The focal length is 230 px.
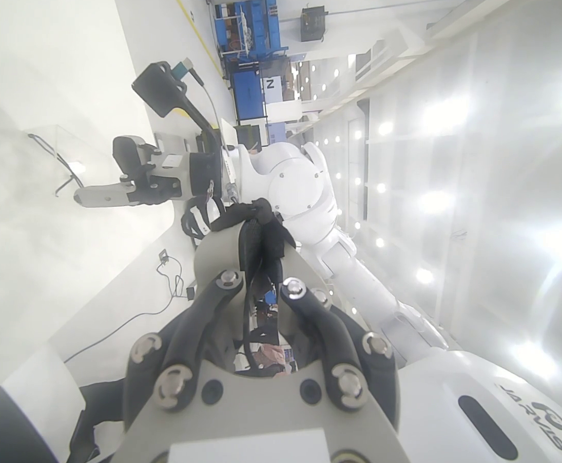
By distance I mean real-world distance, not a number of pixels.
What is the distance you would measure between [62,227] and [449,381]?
1.941 ft

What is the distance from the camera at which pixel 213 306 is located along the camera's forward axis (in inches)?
3.26

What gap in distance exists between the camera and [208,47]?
3966 millimetres

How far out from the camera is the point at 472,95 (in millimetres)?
4032

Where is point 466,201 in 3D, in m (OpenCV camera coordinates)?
(3.222, -0.523, 4.212)

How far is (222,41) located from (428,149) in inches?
187.73

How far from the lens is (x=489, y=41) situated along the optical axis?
12.508 feet

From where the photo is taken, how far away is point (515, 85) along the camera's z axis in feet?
11.851

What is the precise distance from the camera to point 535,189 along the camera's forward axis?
3517 mm

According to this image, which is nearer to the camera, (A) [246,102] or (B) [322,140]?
(A) [246,102]

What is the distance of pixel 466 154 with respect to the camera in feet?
13.635

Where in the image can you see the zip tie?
(52,153)

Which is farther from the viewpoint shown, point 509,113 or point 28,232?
point 509,113

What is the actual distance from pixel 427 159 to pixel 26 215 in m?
5.617

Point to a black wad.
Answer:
(259,227)

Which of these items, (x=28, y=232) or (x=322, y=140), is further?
(x=322, y=140)

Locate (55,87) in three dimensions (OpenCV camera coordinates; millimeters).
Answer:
(-319, -202, 300)

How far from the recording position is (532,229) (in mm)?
3568

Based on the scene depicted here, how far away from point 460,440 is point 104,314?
144.7cm
